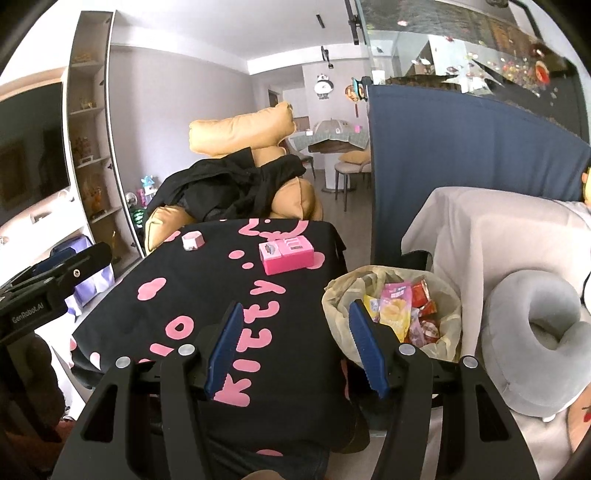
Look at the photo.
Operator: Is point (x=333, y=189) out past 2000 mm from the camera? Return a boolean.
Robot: True
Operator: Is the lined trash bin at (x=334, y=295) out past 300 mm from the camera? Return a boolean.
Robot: True
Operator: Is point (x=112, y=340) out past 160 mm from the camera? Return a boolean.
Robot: True
